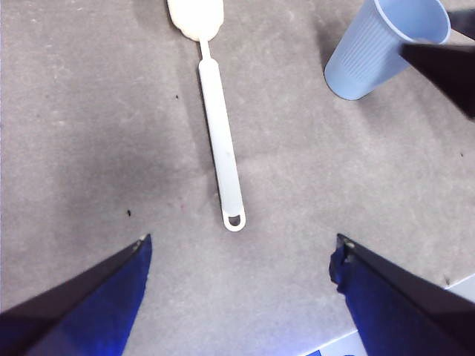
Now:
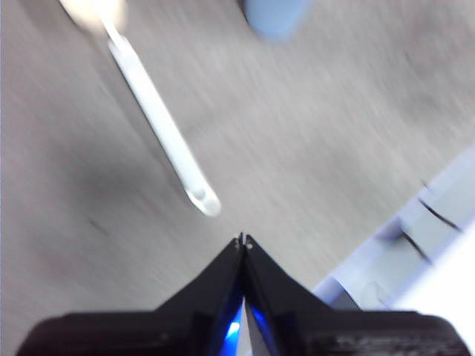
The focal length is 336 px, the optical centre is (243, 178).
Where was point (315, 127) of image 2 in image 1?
[358, 193]
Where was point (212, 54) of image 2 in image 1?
[285, 97]
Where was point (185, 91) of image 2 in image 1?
[251, 122]
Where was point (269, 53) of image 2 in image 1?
[336, 112]
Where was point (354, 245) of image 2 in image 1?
hidden
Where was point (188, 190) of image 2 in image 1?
[224, 210]
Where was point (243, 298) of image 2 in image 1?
on the gripper
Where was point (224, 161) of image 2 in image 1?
[266, 196]
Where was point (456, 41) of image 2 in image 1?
out of view
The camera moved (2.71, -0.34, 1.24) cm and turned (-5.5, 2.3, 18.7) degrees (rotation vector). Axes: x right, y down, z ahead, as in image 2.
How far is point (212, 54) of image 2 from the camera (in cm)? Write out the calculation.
Match in image 1: (285, 97)
Lens distortion: small
With the camera's turn undone = (285, 97) rotated by (5.5, -2.3, -18.7) degrees = (238, 55)
Parallax in x = 238 − 212 = 26 px
Pixels from centre = 238 − 243 = -5 px
Depth = (focal length × move right − pixels from centre × move ahead) ÷ parallax = (336 × 2.71 − (-5) × 1.24) ÷ 26 = (910.56 − (-6.2)) ÷ 26 = 916.76 ÷ 26 = 35.3 cm
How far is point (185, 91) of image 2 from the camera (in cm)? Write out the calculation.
Match in image 1: (251, 122)
Lens distortion: small
With the camera's turn undone = (251, 122) rotated by (5.5, -2.3, -18.7) degrees = (214, 91)
Parallax in x = 214 − 185 = 29 px
Pixels from centre = 214 − 243 = -29 px
Depth = (focal length × move right − pixels from centre × move ahead) ÷ parallax = (336 × 2.71 − (-29) × 1.24) ÷ 29 = (910.56 − (-35.96)) ÷ 29 = 946.52 ÷ 29 = 32.6 cm
